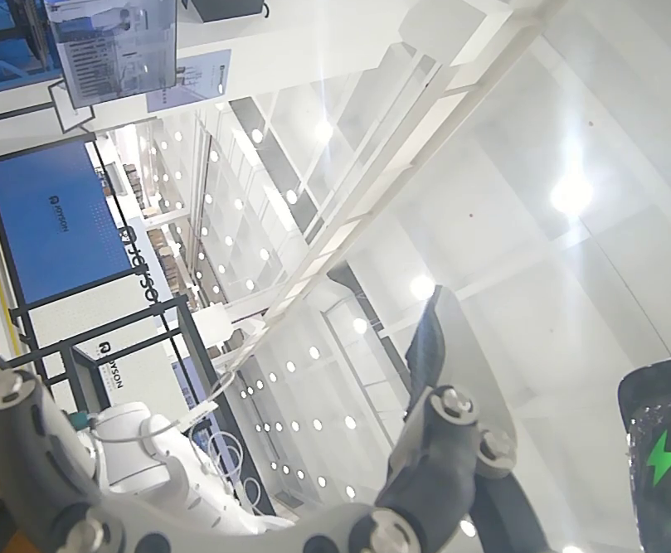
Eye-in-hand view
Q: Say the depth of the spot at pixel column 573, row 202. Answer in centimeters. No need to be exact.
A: 472 cm
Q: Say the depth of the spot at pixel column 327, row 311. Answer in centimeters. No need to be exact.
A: 651 cm
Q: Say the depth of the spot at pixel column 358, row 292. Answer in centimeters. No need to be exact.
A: 636 cm
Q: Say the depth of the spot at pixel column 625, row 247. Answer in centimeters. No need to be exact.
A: 457 cm
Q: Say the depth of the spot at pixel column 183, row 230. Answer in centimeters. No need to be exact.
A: 584 cm
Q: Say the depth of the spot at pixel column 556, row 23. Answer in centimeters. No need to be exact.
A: 446 cm
